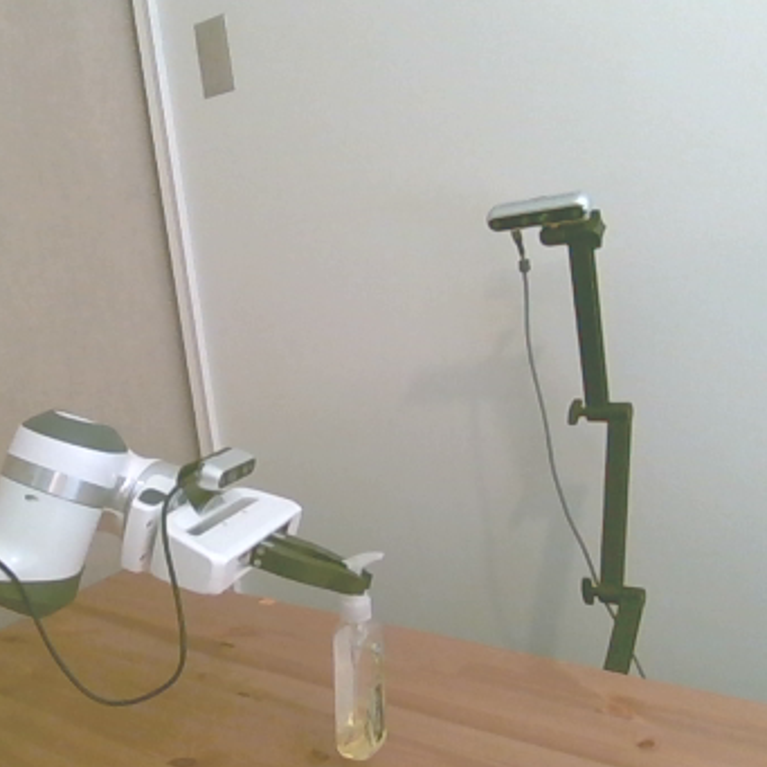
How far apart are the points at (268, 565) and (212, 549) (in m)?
0.073
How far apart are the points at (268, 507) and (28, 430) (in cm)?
24.4
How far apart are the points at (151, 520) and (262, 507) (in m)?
0.140
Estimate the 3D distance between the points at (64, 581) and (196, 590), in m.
0.118
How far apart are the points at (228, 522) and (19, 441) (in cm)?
19.6
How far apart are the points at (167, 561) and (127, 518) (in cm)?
9.1
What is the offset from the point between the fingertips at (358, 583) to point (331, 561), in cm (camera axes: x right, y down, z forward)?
-2.3, -1.9, 0.7
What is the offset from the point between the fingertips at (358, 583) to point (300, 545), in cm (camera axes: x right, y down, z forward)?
-5.0, -3.2, 2.6
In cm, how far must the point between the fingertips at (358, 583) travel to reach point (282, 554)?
7.2
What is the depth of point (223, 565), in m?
0.741
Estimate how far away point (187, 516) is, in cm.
79.4
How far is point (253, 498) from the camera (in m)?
0.895
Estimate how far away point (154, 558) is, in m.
0.758
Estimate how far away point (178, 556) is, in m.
0.741
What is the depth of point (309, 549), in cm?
81.0
